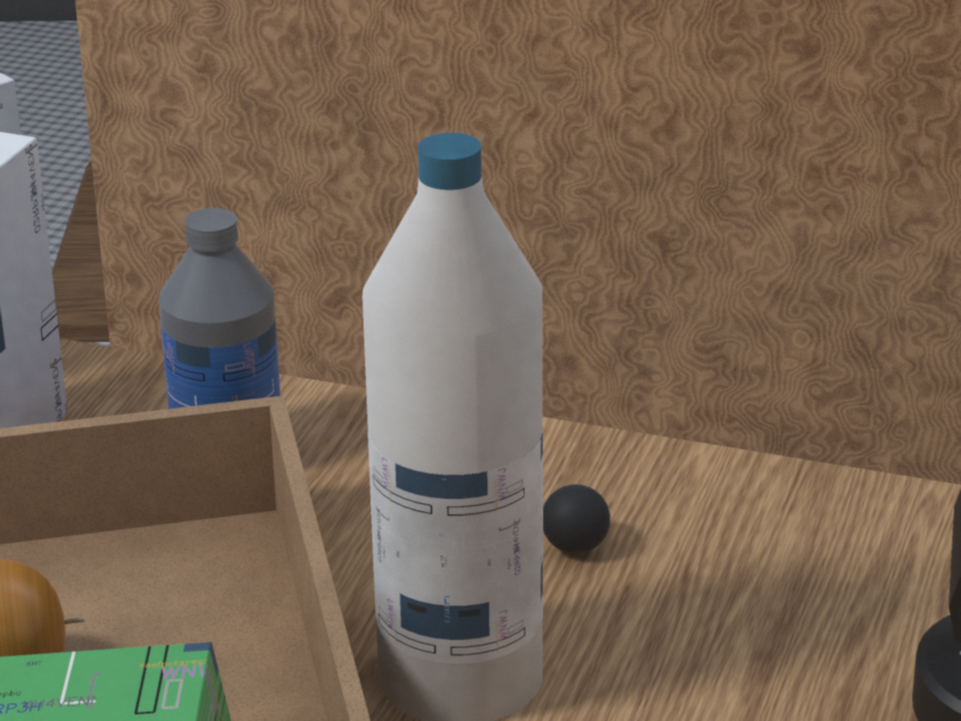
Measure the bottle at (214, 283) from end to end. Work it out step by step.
True span ≈ 11.4 cm
Endpoints: (208, 208), (225, 401)
Span in pixels = √((225 − 208)² + (401 − 208)²) = 194 px
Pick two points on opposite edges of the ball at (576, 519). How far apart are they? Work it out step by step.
True span ≈ 3.9 cm
Endpoints: (576, 484), (576, 553)
Span in pixels = 553 − 484 = 69 px
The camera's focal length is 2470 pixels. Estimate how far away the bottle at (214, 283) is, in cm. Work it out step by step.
Distance = focal length × true span ÷ span in pixels = 2470 × 11.4 ÷ 194 = 145.1 cm
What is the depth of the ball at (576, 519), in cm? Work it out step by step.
Distance = focal length × true span ÷ span in pixels = 2470 × 3.9 ÷ 69 = 139.6 cm
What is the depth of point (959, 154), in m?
1.651
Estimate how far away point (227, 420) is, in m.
1.419
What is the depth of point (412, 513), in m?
1.226
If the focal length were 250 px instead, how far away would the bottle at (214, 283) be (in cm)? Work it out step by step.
Distance = focal length × true span ÷ span in pixels = 250 × 11.4 ÷ 194 = 14.7 cm
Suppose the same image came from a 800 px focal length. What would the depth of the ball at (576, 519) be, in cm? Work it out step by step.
Distance = focal length × true span ÷ span in pixels = 800 × 3.9 ÷ 69 = 45.2 cm
